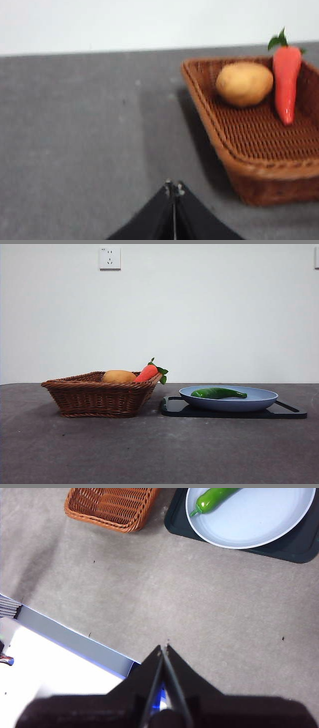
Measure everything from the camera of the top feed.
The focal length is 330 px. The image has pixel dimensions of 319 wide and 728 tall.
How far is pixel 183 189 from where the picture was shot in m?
0.122

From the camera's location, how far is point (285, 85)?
1.486 feet

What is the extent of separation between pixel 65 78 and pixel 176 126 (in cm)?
26.6

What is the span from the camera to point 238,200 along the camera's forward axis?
322mm

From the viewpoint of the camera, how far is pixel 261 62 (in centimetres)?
51.5

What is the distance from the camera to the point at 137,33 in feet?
2.464

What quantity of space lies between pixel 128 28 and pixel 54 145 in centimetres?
40.7

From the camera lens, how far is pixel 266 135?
0.415m

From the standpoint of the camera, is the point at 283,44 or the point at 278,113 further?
the point at 283,44

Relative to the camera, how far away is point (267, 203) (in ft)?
1.009

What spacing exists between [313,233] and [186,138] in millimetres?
187

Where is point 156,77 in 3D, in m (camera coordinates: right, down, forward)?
(-0.007, -0.079, 0.616)

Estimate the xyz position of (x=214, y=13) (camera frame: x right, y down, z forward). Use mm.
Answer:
(126, -242, 755)

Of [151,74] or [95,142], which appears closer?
[95,142]

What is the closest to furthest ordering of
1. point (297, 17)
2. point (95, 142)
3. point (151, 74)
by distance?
1. point (95, 142)
2. point (151, 74)
3. point (297, 17)

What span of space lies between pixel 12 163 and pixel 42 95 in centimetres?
18.7

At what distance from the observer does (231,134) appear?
413mm

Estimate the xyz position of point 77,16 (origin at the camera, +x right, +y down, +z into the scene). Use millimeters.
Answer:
(-172, -218, 715)

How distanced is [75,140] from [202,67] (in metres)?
0.224

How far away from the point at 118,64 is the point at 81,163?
343 mm

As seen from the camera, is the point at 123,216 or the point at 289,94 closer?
the point at 123,216

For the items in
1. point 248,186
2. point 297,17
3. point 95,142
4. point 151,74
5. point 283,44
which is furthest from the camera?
point 297,17

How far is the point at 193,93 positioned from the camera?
1.316ft
